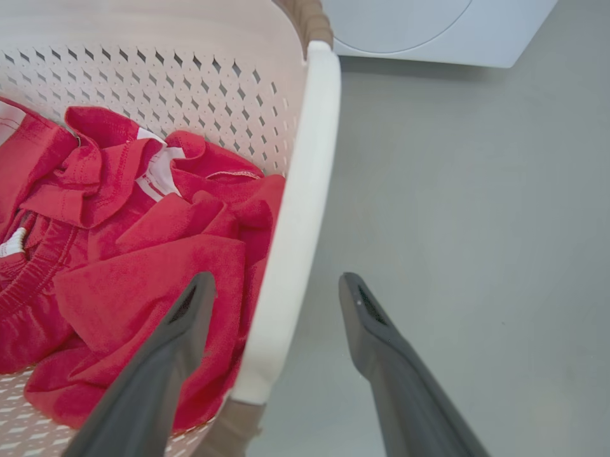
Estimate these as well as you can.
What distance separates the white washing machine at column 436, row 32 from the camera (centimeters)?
23cm, roughly.
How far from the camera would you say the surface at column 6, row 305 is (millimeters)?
I'd estimate 170mm.
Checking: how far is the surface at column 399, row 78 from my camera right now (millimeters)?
The camera is 255mm from the surface at column 399, row 78.
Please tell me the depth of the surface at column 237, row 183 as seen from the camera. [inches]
Maybe 8in.
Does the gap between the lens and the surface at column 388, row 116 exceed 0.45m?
No
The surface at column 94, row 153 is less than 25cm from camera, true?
Yes
